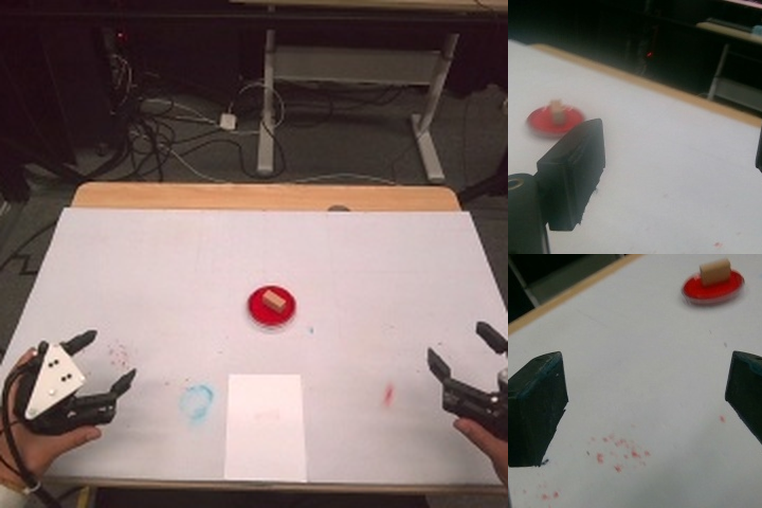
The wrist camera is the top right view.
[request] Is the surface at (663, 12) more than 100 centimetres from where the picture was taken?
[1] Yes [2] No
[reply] 1
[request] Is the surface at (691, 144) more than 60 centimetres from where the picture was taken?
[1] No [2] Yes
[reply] 1
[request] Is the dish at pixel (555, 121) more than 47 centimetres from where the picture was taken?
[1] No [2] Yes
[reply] 1
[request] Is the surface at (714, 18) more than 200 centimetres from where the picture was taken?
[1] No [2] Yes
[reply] 1
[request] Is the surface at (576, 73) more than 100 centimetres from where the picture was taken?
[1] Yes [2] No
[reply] 2
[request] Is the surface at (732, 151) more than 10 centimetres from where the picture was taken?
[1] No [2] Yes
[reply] 2
